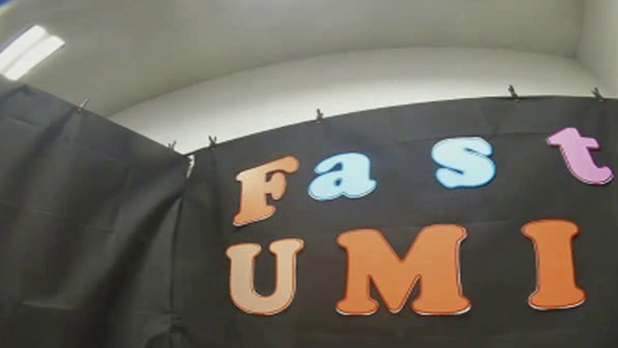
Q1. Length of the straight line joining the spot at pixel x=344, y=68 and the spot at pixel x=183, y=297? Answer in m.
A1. 1.75 m.

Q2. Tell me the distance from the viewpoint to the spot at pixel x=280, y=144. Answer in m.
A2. 1.48 m.

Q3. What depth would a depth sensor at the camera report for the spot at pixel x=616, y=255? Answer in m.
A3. 0.61 m.

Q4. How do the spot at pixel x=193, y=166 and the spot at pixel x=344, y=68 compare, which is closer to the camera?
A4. The spot at pixel x=193, y=166.

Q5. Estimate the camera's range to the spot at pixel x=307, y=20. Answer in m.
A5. 2.05 m.

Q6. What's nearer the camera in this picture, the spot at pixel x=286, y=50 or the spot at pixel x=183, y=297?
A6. The spot at pixel x=183, y=297.

